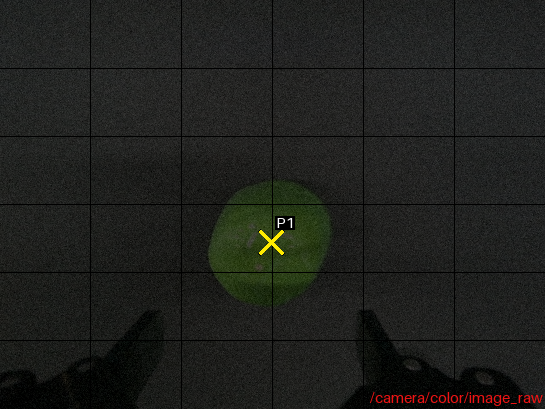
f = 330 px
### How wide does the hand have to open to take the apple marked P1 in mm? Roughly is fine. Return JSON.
{"result_mm": 66}

